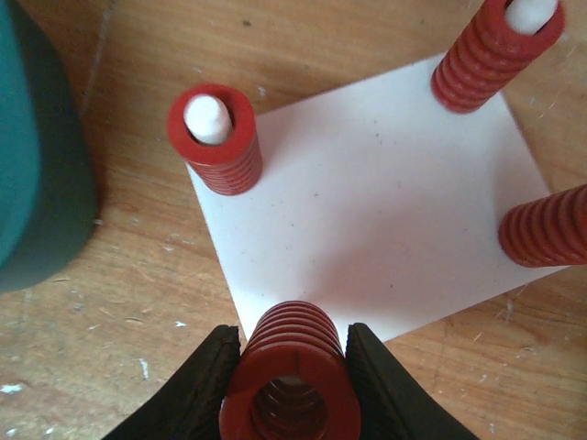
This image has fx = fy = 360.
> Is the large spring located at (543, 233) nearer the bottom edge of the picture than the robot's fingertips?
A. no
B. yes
A.
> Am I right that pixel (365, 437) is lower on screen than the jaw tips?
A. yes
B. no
A.
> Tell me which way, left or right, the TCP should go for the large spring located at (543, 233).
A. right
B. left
A.
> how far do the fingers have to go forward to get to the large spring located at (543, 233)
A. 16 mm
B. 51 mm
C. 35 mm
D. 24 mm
B.
